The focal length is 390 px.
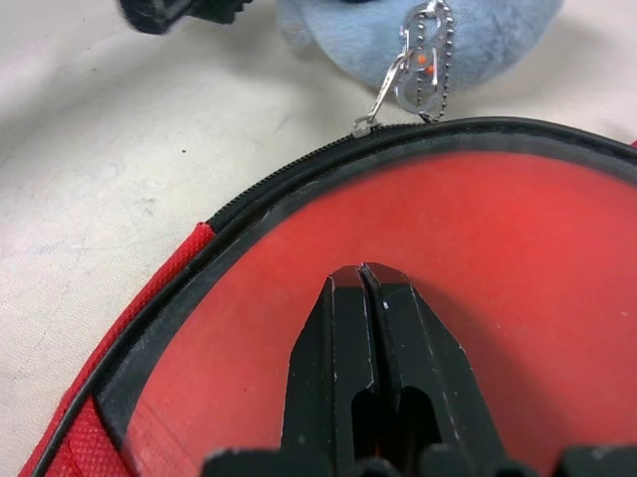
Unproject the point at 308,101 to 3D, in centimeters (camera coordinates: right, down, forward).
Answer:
(-0.3, -5.3, 15.1)

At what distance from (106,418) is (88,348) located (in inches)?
0.97

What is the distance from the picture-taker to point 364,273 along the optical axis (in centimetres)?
9.2

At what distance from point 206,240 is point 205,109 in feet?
0.240

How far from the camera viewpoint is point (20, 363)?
115 mm

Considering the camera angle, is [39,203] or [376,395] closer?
[376,395]

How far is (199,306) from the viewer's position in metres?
0.102

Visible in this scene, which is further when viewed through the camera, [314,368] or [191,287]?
[191,287]

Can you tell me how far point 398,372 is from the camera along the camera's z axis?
0.063 metres

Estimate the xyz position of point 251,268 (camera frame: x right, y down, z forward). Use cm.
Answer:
(-1.7, 0.8, 10.7)

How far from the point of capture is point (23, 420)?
0.106m

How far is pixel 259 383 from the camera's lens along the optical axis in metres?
0.094

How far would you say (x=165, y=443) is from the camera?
8.8 cm

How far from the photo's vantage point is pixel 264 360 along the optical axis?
9.7 centimetres

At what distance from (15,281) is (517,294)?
0.504 ft

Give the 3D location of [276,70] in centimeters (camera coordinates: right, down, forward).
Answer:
(-1.6, -7.0, 16.1)

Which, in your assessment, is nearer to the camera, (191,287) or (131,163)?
(191,287)

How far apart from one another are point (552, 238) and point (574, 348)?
0.030m

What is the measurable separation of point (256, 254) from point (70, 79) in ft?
0.452

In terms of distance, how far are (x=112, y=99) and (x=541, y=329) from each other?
0.179m

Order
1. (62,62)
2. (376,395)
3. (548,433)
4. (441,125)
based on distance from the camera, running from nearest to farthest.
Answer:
(376,395) < (548,433) < (441,125) < (62,62)

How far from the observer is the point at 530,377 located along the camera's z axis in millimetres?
93

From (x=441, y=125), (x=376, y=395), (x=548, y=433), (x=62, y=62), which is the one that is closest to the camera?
(x=376, y=395)
